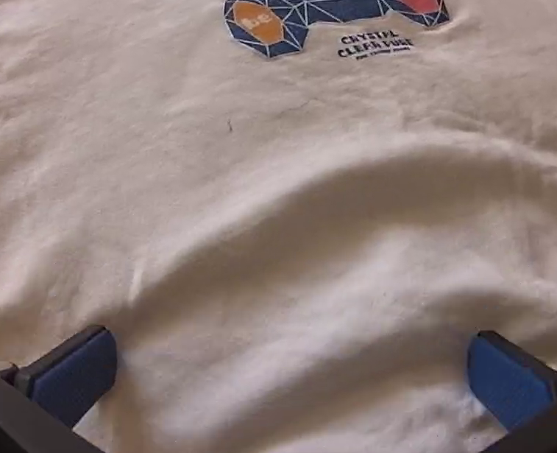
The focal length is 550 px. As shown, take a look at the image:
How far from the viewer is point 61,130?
18.8 cm

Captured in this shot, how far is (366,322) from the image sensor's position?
156 millimetres

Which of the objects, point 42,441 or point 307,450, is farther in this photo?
point 307,450

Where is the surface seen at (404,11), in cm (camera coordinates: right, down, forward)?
(5.7, -9.7, 23.0)

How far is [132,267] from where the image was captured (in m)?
0.160

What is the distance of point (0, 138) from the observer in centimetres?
18.5

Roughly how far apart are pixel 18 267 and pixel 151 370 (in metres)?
0.055

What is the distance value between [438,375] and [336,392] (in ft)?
0.098

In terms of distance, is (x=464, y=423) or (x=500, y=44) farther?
(x=500, y=44)

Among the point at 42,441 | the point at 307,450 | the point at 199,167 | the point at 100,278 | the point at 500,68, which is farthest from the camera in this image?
the point at 500,68

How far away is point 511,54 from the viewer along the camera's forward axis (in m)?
0.218

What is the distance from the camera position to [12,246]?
16.3cm

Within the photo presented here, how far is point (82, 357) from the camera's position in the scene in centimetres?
12.5

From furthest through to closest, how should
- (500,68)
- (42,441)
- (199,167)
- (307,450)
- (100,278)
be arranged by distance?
(500,68), (199,167), (100,278), (307,450), (42,441)

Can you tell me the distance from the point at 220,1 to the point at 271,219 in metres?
0.114

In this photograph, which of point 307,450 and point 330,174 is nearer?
point 307,450

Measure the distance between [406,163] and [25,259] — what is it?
0.128 meters

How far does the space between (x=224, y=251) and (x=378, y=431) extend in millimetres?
68

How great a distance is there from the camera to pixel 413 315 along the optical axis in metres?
0.157

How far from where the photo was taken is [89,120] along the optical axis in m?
0.190

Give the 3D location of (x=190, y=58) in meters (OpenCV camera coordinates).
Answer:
(-0.035, -0.065, 0.206)

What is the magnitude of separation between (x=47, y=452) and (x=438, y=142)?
0.157 m

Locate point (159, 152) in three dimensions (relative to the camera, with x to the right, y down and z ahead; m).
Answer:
(-0.041, -0.025, 0.183)
